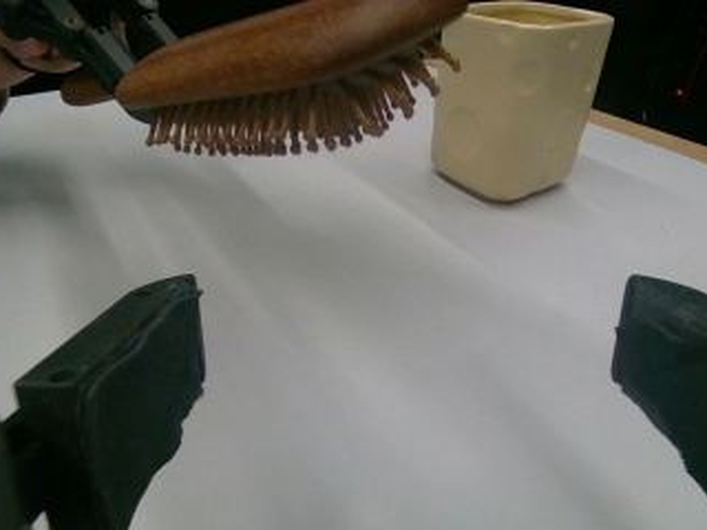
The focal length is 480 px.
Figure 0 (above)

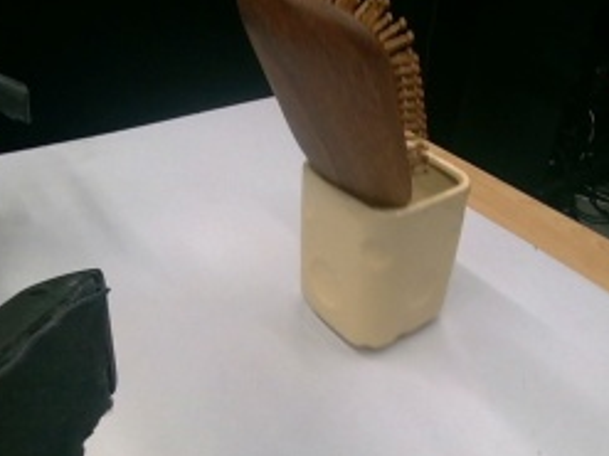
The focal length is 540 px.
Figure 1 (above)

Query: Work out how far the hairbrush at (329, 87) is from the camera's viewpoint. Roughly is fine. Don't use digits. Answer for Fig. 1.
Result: Two hundred twenty-five millimetres.
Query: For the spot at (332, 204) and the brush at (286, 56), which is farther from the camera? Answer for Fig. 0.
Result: The spot at (332, 204).
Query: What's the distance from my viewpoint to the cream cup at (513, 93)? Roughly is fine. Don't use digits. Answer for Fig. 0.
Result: Two hundred seventy-one millimetres.
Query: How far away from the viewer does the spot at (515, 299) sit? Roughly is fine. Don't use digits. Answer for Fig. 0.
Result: Two hundred forty-two millimetres.
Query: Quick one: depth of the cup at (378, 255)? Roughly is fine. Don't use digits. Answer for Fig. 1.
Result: Two hundred ninety-eight millimetres.
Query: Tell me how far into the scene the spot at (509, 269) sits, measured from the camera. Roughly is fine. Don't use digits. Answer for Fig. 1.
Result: Four hundred nineteen millimetres.
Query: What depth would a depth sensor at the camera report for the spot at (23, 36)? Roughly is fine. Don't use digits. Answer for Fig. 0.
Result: Two hundred fifteen millimetres.
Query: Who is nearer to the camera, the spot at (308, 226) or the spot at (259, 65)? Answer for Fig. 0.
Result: The spot at (259, 65).
